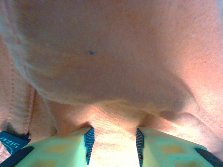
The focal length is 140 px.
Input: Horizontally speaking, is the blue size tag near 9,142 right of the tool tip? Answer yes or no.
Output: no
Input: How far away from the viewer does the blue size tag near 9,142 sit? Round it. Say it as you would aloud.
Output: three inches
